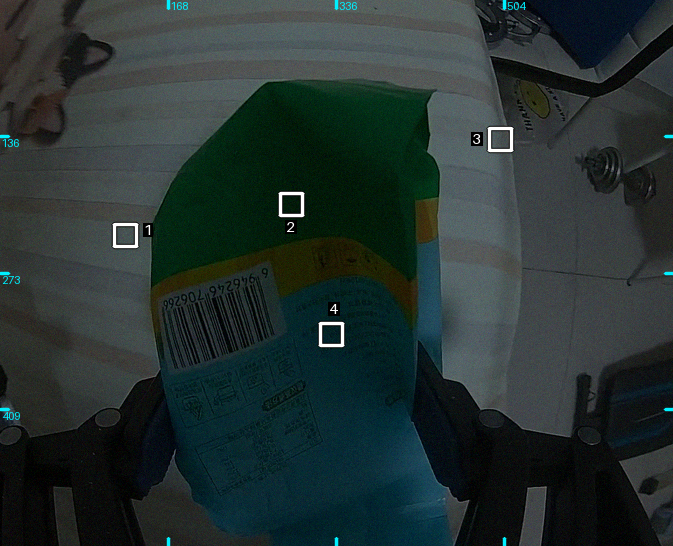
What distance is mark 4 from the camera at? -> 93 millimeters
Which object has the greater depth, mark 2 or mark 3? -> mark 3
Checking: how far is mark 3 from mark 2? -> 163 millimeters
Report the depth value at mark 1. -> 185 millimeters
